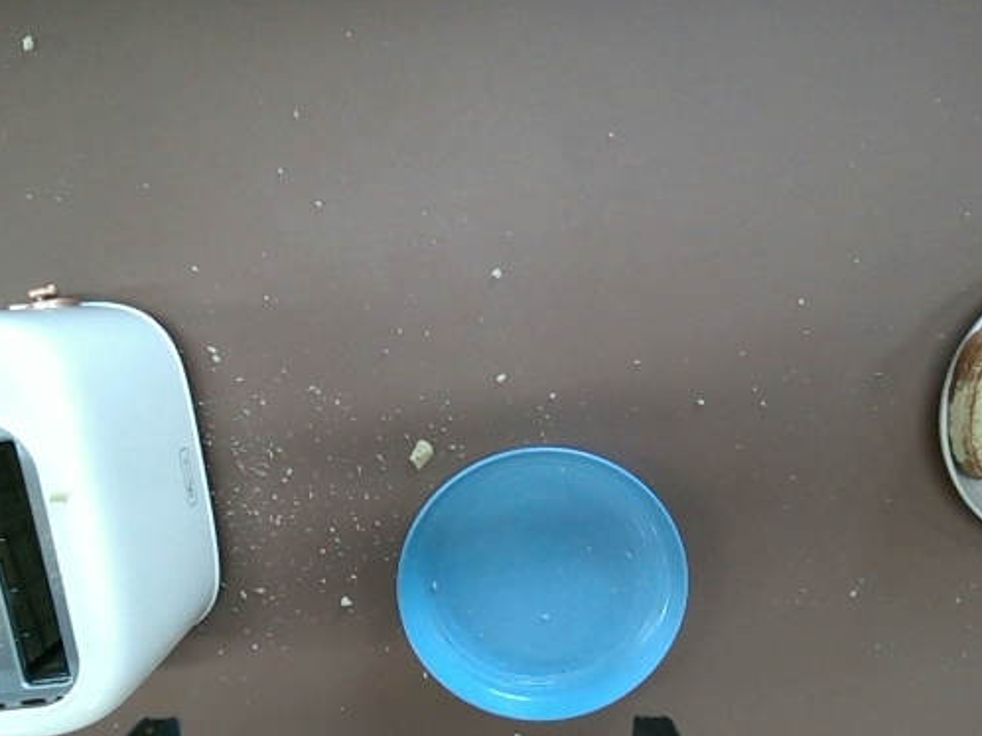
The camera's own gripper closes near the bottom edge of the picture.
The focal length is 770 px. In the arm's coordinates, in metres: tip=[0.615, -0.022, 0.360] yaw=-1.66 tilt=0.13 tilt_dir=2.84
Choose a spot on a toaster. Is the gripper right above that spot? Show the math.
Toaster: pixel (46, 407)
Going straight down, the gripper lands at: (457, 418)
Gap right in the image ≈ -0.192 m
Gap up in the image ≈ 0.039 m
Image right, in the arm's axes = (cos(yaw), sin(yaw)) = (cos(-1.66), sin(-1.66)) = (-0.089, -0.996)
Image up, in the arm's axes = (-sin(yaw), cos(yaw)) = (0.996, -0.089)
Move = gap right × image right + gap up × image up = -0.192 × (-0.089, -0.996) + 0.039 × (0.996, -0.089) = (0.056, 0.188) m
New position = tip + move = (0.615, -0.022) + (0.056, 0.188) = (0.671, 0.166) m
Distance to move = √(0.056² + 0.188²) = 0.196 m
Lined up (within 0.02 m)? 0.196 ≥ 0.02, so no
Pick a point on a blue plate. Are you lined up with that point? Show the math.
Blue plate: pixel (541, 565)
Going straight down, the gripper lands at: (457, 418)
Gap right in the image ≈ 0.057 m
Gap up in the image ≈ -0.104 m
Image right, in the arm's axes = (cos(yaw), sin(yaw)) = (cos(-1.66), sin(-1.66)) = (-0.089, -0.996)
Image up, in the arm's axes = (-sin(yaw), cos(yaw)) = (0.996, -0.089)
Move = gap right × image right + gap up × image up = 0.057 × (-0.089, -0.996) + (-0.104) × (0.996, -0.089) = (-0.109, -0.048) m
New position = tip + move = (0.615, -0.022) + (-0.109, -0.048) = (0.506, -0.070) m
Distance to move = √((-0.109)² + (-0.048)²) = 0.119 m
Lined up (within 0.02 m)? 0.119 ≥ 0.02, so no
